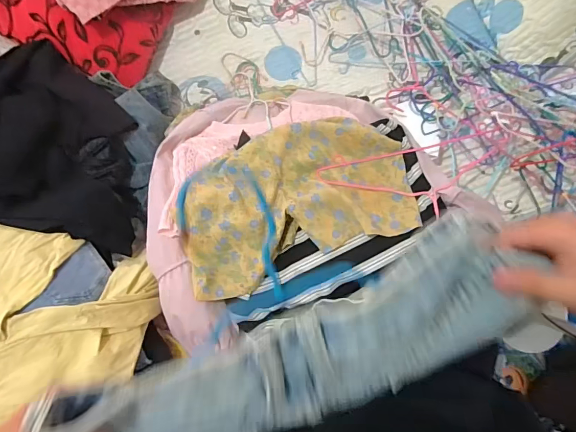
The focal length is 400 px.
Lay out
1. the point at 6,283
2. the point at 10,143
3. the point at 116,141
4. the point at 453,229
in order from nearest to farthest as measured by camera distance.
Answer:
the point at 453,229 → the point at 6,283 → the point at 10,143 → the point at 116,141

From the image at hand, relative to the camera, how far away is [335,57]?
0.973 metres

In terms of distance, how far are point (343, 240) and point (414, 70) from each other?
0.474m

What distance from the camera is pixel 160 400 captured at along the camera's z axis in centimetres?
22.8

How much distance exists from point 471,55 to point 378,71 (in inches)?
8.72

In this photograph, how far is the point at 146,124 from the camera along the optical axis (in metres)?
0.855

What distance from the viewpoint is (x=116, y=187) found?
0.820 m

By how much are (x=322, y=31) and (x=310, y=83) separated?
0.440 feet

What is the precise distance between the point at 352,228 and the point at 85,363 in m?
0.532

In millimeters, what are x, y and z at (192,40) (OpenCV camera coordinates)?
(-235, -432, 974)

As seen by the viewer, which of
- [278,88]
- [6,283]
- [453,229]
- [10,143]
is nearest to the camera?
[453,229]

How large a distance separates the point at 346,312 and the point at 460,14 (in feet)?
3.244

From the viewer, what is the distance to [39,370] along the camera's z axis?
2.150 ft

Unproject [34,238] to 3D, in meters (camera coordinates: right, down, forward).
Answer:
(-0.444, 0.039, 0.704)

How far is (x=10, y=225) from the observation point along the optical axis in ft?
2.321

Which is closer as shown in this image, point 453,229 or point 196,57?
point 453,229

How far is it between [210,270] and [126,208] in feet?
0.774

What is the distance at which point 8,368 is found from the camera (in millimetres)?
648

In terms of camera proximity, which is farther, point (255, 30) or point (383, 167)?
point (255, 30)

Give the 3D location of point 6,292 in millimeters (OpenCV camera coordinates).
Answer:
(-452, 123, 648)

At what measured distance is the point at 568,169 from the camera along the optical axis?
2.920 feet

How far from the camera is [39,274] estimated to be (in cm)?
66.7

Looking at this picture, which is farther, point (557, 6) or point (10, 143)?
point (557, 6)
